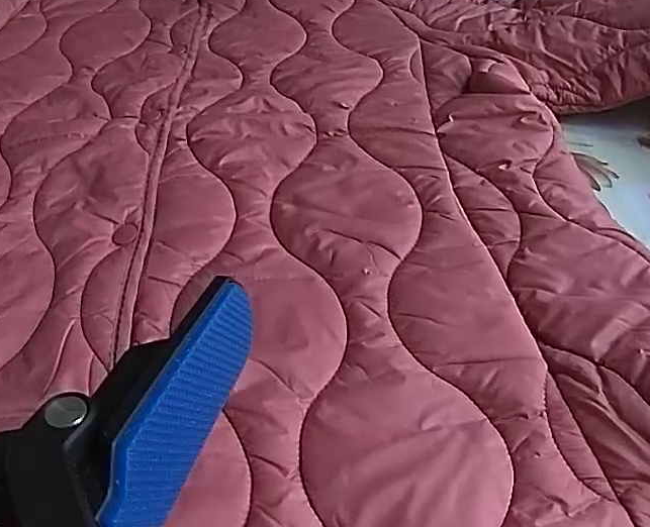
<question>From the camera, how far is the spot at pixel (179,112)? (Unit: cm)</question>
<answer>Around 39.8 centimeters.</answer>
<question>Who's closer to the camera, the spot at pixel (67,246) or the spot at pixel (283,77)?</question>
<answer>That would be the spot at pixel (67,246).</answer>
<question>Please report how much more distance separates the camera from the spot at pixel (108,64) than from the spot at pixel (450,235). (Unit: cm)</question>
<answer>Estimated 13.8 centimeters.</answer>
<question>What's the length of the vector from the spot at pixel (283,77) to the spot at pixel (179,112)? (Unit: cm)</question>
<answer>approx 8.6 centimeters</answer>
<question>From where this photo was taken, how far away is the spot at pixel (364,342)? (Unit: cm)</question>
<answer>The camera is 27.4 centimeters from the spot at pixel (364,342).</answer>
<question>The spot at pixel (67,246) from the spot at pixel (364,342), distance? (Unit: cm)</question>
<answer>Around 16.4 centimeters.</answer>
<question>Could you estimate how far the spot at pixel (479,137) is from the camera? (Unit: cm)</question>
<answer>About 37.2 centimeters.</answer>
<question>Between the spot at pixel (479,137) and the spot at pixel (450,235), how far is it? (Unit: cm)</question>
<answer>I get 8.7 centimeters.</answer>
